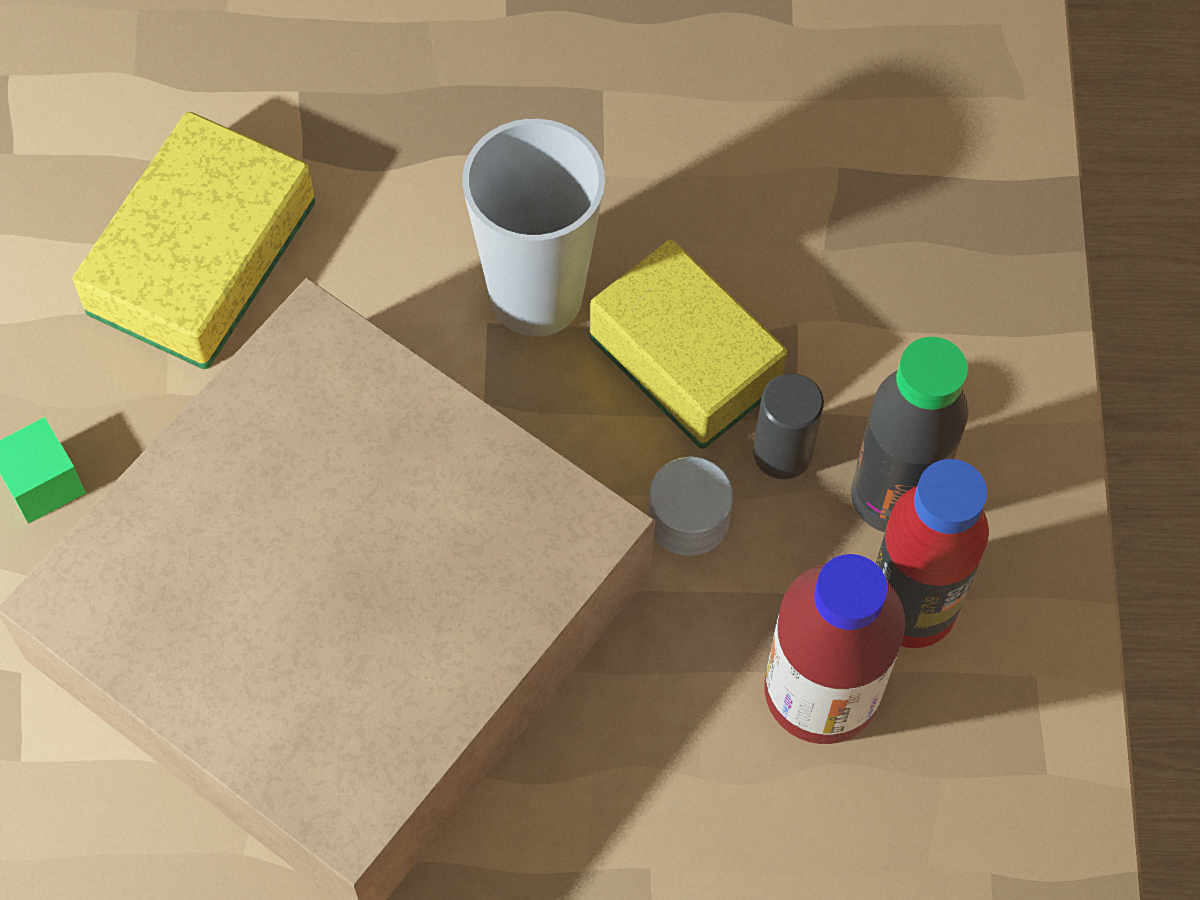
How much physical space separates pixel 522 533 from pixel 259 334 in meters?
0.164

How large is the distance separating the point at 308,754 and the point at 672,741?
0.180 metres

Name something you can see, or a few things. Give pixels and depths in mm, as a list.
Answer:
- cylinder [787, 425]: 1125 mm
- sponge [195, 240]: 1190 mm

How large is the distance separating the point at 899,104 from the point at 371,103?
0.932ft

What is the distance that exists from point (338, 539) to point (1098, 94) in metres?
1.315

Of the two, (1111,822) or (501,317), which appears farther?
(501,317)

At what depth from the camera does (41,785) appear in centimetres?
110.7

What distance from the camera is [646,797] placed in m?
1.108

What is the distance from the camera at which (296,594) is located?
1077 mm

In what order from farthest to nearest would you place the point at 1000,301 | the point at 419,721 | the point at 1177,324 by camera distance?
the point at 1177,324
the point at 1000,301
the point at 419,721

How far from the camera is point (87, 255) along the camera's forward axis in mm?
1188

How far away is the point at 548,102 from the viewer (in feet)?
4.174

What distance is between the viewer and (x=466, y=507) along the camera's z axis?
3.597 ft

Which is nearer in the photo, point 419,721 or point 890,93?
point 419,721

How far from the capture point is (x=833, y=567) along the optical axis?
1.018 m

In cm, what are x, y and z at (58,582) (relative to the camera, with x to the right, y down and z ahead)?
(-24.7, 6.0, 107.8)

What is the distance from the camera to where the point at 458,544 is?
3.571ft

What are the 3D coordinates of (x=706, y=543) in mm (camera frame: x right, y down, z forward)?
(52, 45, 1150)
